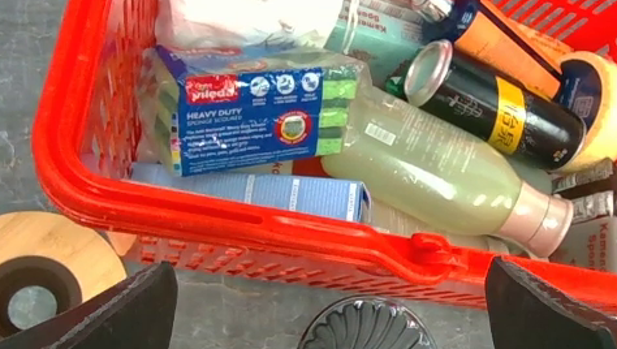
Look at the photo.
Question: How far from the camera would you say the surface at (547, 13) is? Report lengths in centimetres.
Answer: Looking through the camera, the surface at (547, 13) is about 51.1 cm away.

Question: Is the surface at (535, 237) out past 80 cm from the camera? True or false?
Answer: false

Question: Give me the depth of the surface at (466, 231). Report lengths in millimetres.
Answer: The z-distance from the camera to the surface at (466, 231) is 411 mm.

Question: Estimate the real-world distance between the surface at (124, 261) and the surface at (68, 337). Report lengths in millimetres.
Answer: A straight line from the surface at (124, 261) to the surface at (68, 337) would be 311 mm long.

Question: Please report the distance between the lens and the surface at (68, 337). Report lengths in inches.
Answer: The distance from the camera to the surface at (68, 337) is 3.7 in.

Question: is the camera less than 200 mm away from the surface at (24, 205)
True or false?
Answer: false

